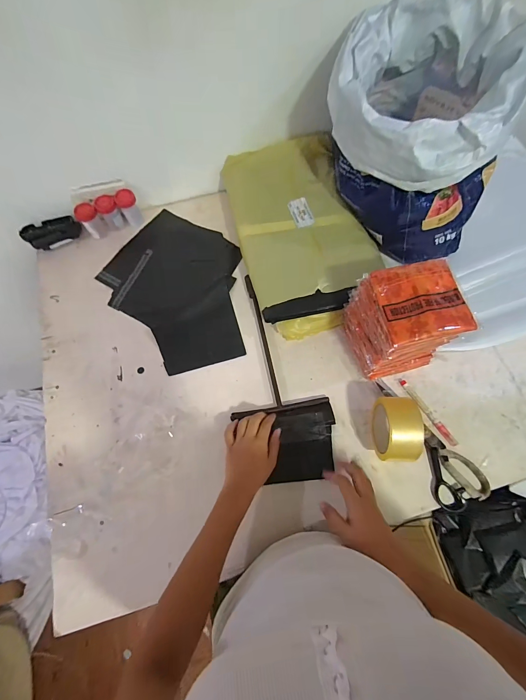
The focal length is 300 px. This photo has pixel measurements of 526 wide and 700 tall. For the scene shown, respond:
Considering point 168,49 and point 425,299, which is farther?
point 168,49

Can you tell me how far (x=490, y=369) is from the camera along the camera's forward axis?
0.581 metres

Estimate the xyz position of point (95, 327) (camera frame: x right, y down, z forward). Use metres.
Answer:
(-0.349, -0.041, 0.641)

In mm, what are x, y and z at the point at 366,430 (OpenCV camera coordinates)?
(186, 150, 539)

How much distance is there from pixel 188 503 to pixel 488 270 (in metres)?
0.782

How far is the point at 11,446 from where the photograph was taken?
1283 mm

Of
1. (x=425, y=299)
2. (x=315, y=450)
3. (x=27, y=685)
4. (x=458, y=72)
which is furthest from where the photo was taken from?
(x=27, y=685)

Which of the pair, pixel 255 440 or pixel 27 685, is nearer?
pixel 255 440

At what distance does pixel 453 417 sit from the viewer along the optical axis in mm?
547

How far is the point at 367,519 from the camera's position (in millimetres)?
399

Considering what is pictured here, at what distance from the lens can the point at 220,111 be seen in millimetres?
682

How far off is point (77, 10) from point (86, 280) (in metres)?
0.436

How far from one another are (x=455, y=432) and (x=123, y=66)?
2.979ft

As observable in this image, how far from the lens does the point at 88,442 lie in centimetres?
54.3

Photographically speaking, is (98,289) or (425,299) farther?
(98,289)

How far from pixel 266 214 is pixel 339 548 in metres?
0.707

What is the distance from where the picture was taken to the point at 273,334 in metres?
0.624

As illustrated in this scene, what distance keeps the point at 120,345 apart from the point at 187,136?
0.477 meters

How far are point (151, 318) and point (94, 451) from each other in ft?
0.910

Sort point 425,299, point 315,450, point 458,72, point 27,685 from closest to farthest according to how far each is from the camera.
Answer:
point 425,299
point 315,450
point 458,72
point 27,685

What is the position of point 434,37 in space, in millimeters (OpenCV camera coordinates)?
(290, -523, 549)

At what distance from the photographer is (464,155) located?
17.97 inches

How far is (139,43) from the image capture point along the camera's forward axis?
0.596 metres
